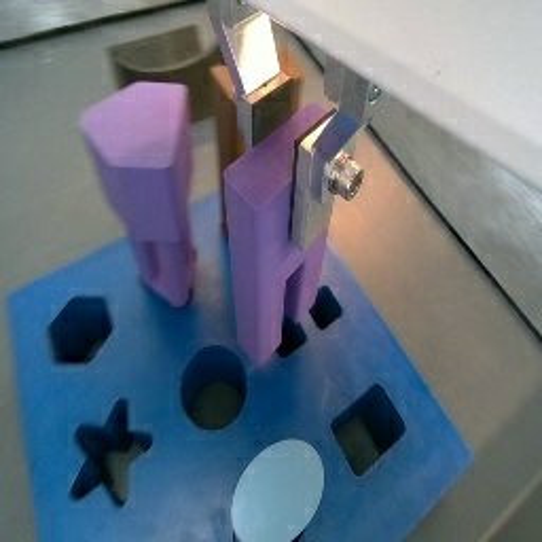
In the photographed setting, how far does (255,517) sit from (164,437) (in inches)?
3.22

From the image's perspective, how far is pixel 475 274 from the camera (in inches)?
12.80

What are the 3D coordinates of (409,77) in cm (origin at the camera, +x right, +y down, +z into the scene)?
(2.8, -2.8, 6.3)

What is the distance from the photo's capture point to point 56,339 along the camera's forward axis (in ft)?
0.75

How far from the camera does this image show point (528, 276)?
304 mm

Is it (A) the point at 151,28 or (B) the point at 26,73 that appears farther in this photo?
(A) the point at 151,28

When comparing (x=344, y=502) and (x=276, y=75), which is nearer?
(x=276, y=75)

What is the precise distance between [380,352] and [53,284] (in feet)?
0.77

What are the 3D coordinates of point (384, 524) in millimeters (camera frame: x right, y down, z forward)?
(66, 104, 182)

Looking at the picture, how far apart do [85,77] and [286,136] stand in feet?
1.38

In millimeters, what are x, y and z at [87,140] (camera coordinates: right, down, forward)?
(-87, -49, 163)

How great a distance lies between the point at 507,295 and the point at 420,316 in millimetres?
93

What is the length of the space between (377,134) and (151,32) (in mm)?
355

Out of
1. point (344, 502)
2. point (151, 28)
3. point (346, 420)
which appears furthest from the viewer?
point (151, 28)

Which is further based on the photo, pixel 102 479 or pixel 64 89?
pixel 64 89

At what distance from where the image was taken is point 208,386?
25.9 cm

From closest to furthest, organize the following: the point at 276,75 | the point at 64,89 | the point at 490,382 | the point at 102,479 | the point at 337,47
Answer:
1. the point at 337,47
2. the point at 276,75
3. the point at 102,479
4. the point at 490,382
5. the point at 64,89

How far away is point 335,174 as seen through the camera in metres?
0.11

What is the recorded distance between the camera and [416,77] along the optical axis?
0.06 meters

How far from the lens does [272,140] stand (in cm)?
13.4

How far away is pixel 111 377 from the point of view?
210 millimetres

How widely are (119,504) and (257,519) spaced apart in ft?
0.30

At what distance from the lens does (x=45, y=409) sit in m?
0.20
